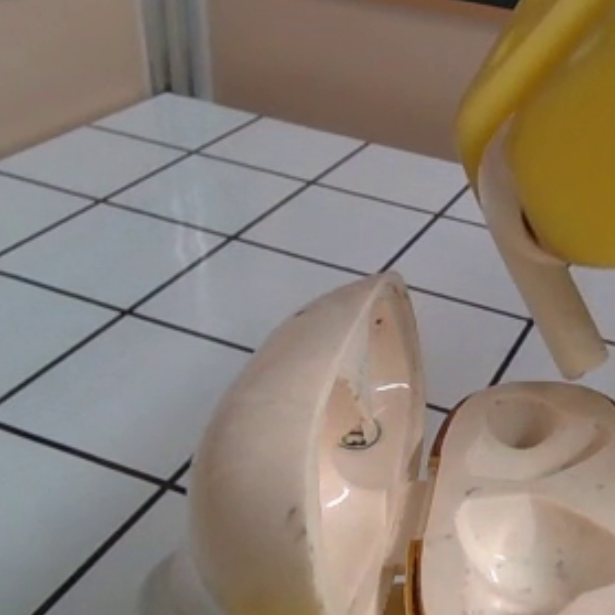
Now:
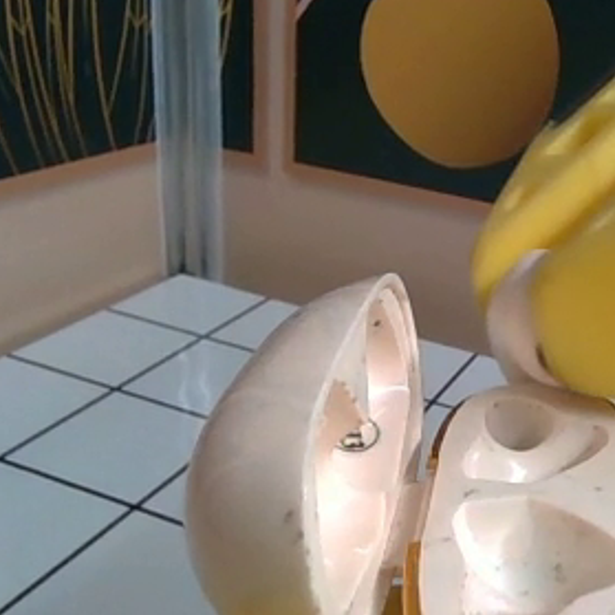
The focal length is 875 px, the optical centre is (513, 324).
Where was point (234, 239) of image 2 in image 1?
[222, 54]
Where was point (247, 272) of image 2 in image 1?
[238, 89]
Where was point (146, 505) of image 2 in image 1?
[138, 310]
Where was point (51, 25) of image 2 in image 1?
out of view
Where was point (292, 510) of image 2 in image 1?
on the gripper
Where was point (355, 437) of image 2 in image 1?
moved
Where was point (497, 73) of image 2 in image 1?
out of view
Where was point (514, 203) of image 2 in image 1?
moved
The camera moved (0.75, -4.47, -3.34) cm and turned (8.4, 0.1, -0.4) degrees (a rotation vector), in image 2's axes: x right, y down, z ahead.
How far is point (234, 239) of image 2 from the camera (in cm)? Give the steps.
In image 1: (222, 54)
Lens distortion: small
Without the rotation = (222, 54) rotated by (-8.4, -0.1, 0.4) degrees = (231, 187)
Disparity in y = 187 − 239 = -52 px
Pixels from centre = 187 − 324 = -137 px
Depth = (focal length × move down − pixels from centre × move ahead) ÷ disparity = (875 × (-4.47) − (-137) × (-3.34)) ÷ (-52) = (-3911.25 − 457.58) ÷ (-52) = -4368.83 ÷ (-52) = 84.0 cm
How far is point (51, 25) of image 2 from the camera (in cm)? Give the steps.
In image 1: out of view, so can't triangulate
Depth ≈ 65.7 cm
